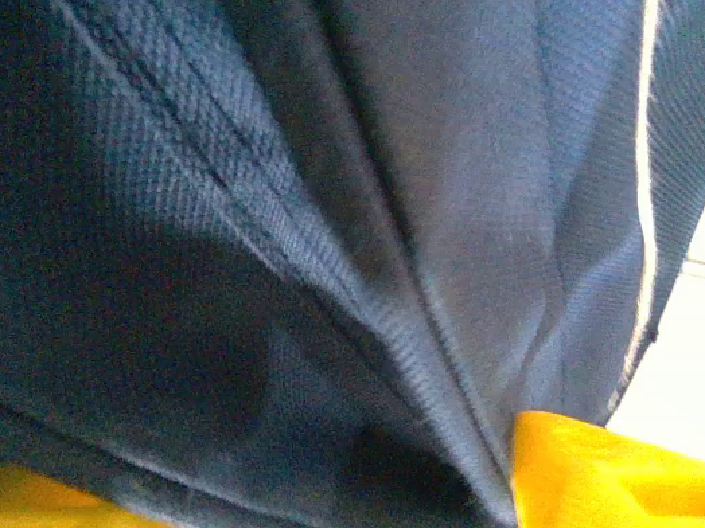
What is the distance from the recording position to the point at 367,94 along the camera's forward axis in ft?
0.206

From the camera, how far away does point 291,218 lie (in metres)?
0.066

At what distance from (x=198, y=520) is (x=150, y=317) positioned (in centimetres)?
2.7

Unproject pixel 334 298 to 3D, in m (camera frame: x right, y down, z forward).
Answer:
(-0.002, 0.005, 0.072)

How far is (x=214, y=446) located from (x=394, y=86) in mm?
53

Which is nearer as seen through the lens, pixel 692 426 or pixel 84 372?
pixel 84 372

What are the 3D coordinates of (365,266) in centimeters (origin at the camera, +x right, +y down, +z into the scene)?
(0.2, 0.0, 6.9)

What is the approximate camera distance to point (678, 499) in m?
0.067

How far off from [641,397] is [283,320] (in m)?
0.754

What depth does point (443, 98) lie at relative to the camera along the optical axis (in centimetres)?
7.2

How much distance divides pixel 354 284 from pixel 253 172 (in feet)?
0.063

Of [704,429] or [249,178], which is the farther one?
[704,429]

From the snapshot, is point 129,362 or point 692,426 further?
point 692,426

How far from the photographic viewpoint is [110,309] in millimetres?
65

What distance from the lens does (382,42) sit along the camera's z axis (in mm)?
62

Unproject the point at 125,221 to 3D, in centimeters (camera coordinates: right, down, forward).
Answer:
(-2.7, -0.5, 6.2)

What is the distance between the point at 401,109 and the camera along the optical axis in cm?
6.7

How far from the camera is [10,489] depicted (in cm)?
6.4

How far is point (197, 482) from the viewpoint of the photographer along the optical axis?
0.069 m
